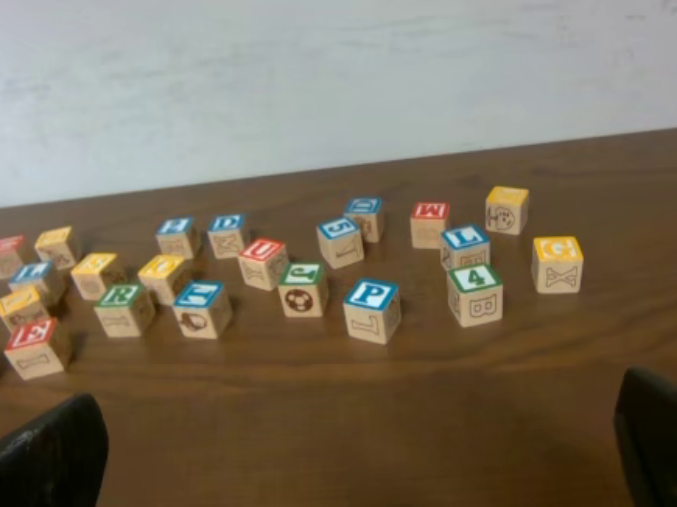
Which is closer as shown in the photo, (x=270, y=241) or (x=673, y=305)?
(x=673, y=305)

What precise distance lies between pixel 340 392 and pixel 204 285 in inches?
5.45

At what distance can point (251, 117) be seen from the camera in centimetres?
59.3

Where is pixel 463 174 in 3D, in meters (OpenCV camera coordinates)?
(0.137, -0.087, 0.553)

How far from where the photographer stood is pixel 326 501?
0.261m

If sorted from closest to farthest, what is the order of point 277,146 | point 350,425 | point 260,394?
point 350,425 → point 260,394 → point 277,146

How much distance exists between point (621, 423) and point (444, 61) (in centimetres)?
52.1

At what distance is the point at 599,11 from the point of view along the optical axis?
1.693 feet

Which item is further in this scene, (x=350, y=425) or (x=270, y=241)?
(x=270, y=241)

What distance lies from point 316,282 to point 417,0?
33.4 cm

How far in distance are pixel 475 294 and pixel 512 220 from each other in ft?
0.412

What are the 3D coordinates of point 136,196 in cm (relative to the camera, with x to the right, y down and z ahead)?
(-25.3, -7.1, 63.4)

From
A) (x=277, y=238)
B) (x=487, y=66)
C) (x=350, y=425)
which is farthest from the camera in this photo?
(x=487, y=66)

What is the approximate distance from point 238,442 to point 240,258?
162mm

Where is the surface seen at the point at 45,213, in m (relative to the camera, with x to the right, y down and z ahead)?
(-0.365, -0.050, 0.631)

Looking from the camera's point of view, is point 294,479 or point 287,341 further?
point 287,341

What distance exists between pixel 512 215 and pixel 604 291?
0.101 meters

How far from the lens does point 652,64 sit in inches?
21.39

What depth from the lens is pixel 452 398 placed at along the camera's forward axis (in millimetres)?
303

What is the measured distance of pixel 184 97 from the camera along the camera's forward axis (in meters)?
0.582

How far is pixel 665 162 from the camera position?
512mm

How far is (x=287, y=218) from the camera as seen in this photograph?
527 mm

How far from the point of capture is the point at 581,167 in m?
0.530
